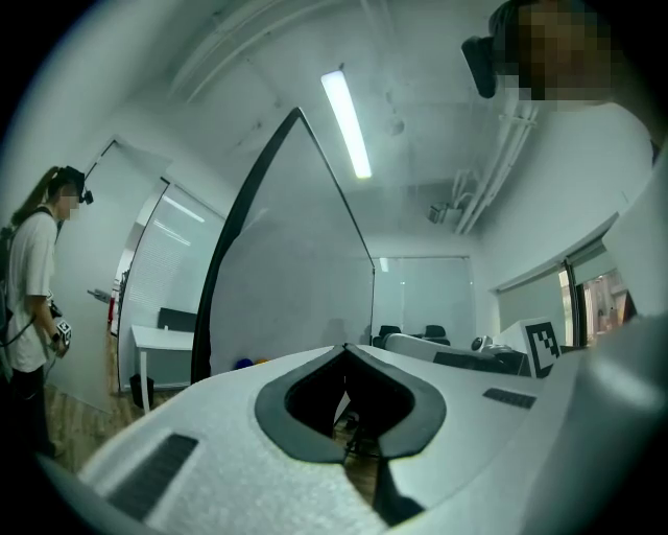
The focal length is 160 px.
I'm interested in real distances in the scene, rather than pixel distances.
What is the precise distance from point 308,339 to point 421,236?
2901 mm

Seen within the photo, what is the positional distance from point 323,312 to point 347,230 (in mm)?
363

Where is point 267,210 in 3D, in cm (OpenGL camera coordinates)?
(-11.4, 9.2, -23.4)

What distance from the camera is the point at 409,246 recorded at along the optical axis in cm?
268.5

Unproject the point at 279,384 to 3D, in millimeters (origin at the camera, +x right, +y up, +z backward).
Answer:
(-27, -54, -61)

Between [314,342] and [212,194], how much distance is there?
8.114 feet

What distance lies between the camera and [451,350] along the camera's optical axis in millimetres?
103

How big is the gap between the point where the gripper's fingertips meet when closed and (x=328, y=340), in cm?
38.1

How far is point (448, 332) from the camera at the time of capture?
6.588 feet

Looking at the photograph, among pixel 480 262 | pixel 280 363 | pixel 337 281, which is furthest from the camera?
pixel 480 262

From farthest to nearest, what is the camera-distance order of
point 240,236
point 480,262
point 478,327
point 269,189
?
point 480,262 > point 478,327 > point 269,189 > point 240,236

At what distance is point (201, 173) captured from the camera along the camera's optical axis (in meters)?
1.543

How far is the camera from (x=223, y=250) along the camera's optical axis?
16.8 cm

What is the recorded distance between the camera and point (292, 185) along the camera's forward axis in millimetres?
295

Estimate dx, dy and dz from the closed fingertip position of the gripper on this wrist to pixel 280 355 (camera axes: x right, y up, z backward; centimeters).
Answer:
(-11.2, -10.5, -14.2)

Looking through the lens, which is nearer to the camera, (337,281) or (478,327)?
(337,281)

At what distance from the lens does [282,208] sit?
26.9 cm

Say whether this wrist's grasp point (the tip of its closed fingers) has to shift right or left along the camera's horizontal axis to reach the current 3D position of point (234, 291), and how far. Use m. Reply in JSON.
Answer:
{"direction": "left", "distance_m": 0.140}

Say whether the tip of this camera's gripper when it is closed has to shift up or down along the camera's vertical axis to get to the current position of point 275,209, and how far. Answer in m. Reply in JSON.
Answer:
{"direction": "up", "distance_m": 0.152}

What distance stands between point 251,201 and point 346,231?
45.2 centimetres

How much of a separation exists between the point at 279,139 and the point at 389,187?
3.056 m

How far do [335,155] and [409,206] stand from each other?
168.3cm

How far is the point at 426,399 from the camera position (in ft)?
0.155

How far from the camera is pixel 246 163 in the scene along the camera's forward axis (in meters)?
2.188

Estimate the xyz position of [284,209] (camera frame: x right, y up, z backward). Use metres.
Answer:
(-0.099, 0.107, -0.273)

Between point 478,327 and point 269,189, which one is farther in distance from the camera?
point 478,327

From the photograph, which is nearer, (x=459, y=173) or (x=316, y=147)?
(x=316, y=147)
